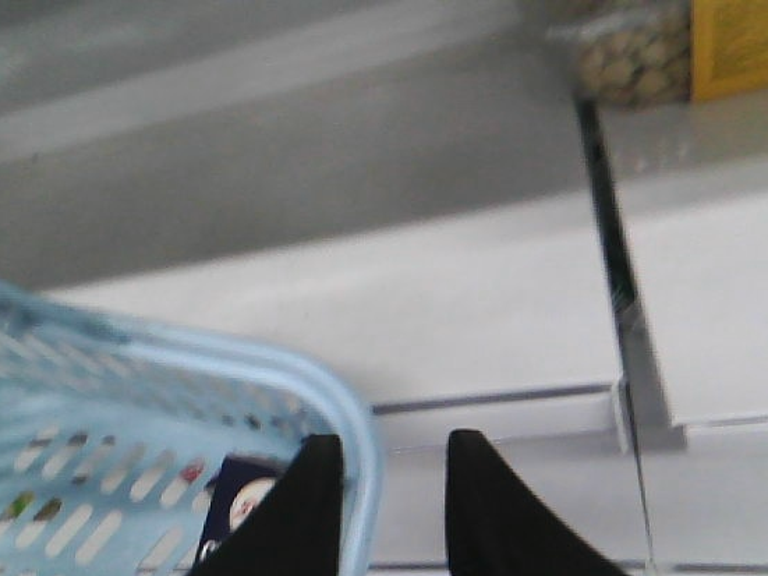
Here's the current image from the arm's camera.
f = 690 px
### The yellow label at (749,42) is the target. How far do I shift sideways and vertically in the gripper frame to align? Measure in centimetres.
20 cm right; 7 cm up.

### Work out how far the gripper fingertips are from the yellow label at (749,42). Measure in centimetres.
Approximately 37 cm.

